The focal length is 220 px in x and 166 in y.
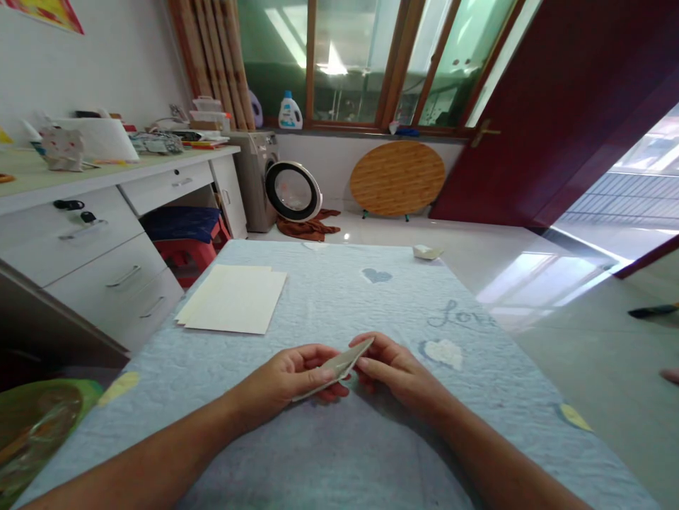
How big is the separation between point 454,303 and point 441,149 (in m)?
2.005

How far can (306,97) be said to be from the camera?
165.9cm

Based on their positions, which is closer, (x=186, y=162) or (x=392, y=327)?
(x=392, y=327)

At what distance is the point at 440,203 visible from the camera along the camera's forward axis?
2426 millimetres

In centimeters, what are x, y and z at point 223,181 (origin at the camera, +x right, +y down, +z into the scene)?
(-58.3, -49.1, 104.0)

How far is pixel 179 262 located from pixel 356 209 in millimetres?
1683

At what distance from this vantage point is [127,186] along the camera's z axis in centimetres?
53.6

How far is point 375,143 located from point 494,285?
407.6 cm

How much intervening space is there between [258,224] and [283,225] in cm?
22.6

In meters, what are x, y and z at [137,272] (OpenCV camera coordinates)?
(-0.601, 0.069, 0.604)

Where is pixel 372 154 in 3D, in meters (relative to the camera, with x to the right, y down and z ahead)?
(0.270, -1.120, 1.849)

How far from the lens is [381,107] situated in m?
1.727

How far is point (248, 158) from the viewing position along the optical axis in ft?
4.098

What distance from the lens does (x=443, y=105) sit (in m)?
1.856

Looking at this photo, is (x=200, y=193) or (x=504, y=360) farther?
(x=200, y=193)

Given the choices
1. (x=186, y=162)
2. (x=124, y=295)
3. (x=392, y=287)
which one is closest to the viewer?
(x=392, y=287)

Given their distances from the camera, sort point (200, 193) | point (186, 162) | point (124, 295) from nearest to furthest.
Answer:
point (124, 295)
point (186, 162)
point (200, 193)

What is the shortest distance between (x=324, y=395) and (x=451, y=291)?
0.382 m

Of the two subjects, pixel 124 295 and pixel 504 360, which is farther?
pixel 124 295

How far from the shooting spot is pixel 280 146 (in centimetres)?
177.0

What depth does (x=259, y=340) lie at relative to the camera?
0.348m

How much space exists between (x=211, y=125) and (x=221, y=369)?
1.510 meters

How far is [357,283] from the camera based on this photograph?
0.505 m
